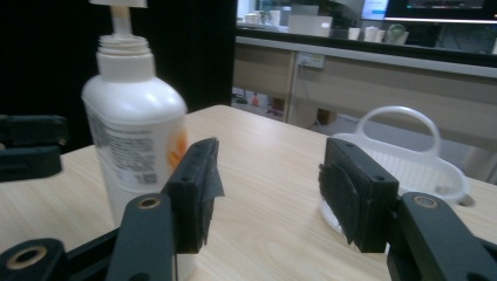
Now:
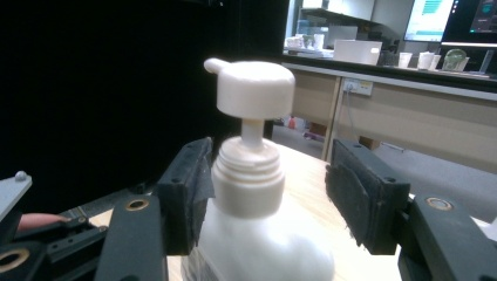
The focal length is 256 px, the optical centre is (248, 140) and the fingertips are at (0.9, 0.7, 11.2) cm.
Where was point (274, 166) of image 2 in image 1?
[137, 46]
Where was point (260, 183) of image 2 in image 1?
[124, 55]
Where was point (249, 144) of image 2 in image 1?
[120, 34]
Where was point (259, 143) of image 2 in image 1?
[128, 31]
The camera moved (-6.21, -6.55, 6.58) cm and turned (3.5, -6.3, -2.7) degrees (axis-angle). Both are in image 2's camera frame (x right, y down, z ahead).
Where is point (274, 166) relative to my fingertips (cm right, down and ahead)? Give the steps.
In image 1: (137, 46)
Lens distortion: small
With the camera's turn undone = (137, 46) rotated by (-3.5, 6.3, 2.7) degrees = (175, 62)
Shift in y = 62 - 166 = -104 px
Pixels from centre = 62 - 140 = -78 px
Depth = (focal length * move down - pixels from centre * move ahead) / shift = (256 * (-6.55) - (-78) * 6.58) / (-104) = (-1676.8 - (-513.24)) / (-104) = -1163.56 / (-104) = 11.2 cm
Right of the camera = (x - centre x) * depth / focal length = (274 - 248) * 11.2 / 256 = 1.1 cm
Down from the camera = (y - centre y) * depth / focal length = (166 - 140) * 11.2 / 256 = 1.1 cm
Offset = (right, down, depth) - fingertips = (1.1, 1.1, 11.2) - (0.9, 0.7, 11.2) = (0.2, 0.4, 0.0) cm
Would the fingertips close on that exact spot? yes
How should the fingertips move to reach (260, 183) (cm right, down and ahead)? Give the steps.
In image 1: (124, 55)
Lens distortion: small
With the camera's turn undone = (124, 55) rotated by (-3.5, 6.3, 2.7) degrees = (162, 71)
Shift in y = 71 - 183 = -112 px
Pixels from centre = 71 - 140 = -69 px
Depth = (focal length * move down - pixels from centre * move ahead) / shift = (256 * (-6.55) - (-69) * 6.58) / (-112) = (-1676.8 - (-454.02)) / (-112) = -1222.78 / (-112) = 10.9 cm
Right of the camera = (x - centre x) * depth / focal length = (260 - 248) * 10.9 / 256 = 0.5 cm
Down from the camera = (y - centre y) * depth / focal length = (183 - 140) * 10.9 / 256 = 1.8 cm
Offset = (right, down, depth) - fingertips = (0.5, 1.8, 10.9) - (0.9, 0.7, 11.2) = (-0.4, 1.1, -0.3) cm
Would the fingertips close on that exact spot? maybe
